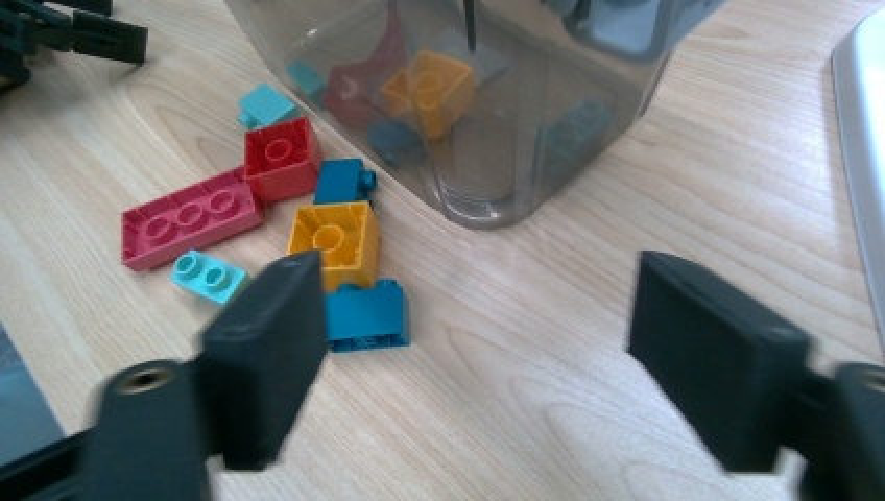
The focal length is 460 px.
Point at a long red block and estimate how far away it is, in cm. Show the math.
Position in the image: (180, 224)
Edges: (121, 246), (251, 195)
Size in pixels = √((251 - 121)² + (246 - 195)²) = 140 px
True size ≈ 6.2 cm
Distance from the camera = focal length × true size / size in pixels = 460 × 6.2 / 140 = 20.4 cm
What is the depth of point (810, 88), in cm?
21.3
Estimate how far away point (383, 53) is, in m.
0.128
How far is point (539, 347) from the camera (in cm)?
16.9
